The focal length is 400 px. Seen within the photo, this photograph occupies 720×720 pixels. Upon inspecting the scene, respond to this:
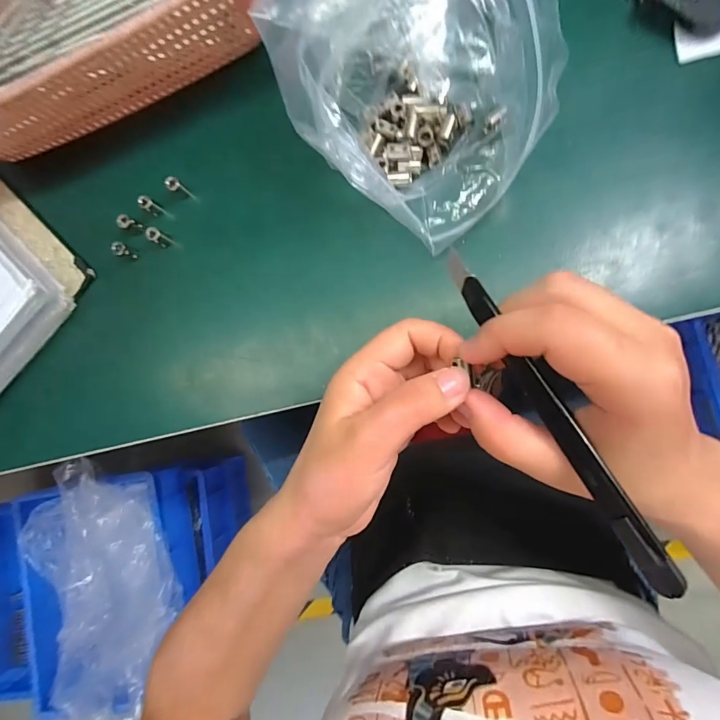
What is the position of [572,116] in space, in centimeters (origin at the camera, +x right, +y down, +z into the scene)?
(24.5, -28.1, 46.6)

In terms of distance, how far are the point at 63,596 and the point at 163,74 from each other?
0.875m

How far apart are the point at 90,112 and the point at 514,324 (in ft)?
1.064

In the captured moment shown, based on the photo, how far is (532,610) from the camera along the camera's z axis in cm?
27.3

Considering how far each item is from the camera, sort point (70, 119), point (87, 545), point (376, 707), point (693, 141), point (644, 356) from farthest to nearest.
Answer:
point (87, 545), point (693, 141), point (70, 119), point (376, 707), point (644, 356)

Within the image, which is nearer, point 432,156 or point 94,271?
point 432,156

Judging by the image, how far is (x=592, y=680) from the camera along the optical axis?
194mm

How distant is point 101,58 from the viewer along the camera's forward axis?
0.804ft

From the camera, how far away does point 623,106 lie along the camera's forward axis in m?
0.434

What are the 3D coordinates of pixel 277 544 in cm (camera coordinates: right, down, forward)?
(-3.9, 8.6, 18.8)

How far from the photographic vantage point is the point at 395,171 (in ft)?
0.856

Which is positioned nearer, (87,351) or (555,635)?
(555,635)

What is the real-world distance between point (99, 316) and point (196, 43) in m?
0.201

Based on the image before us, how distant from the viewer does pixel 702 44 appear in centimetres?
23.8

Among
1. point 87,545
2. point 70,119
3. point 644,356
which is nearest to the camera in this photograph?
point 644,356

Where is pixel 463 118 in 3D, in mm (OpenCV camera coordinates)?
(65, -151, 252)

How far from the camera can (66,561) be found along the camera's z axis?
73.1cm

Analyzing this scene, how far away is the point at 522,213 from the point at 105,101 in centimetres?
49.8

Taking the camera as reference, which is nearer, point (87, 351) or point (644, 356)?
point (644, 356)

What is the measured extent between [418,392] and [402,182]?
6.36 inches

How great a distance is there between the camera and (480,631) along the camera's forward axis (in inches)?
10.21

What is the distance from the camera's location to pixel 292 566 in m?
0.198

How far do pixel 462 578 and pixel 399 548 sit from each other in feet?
0.182
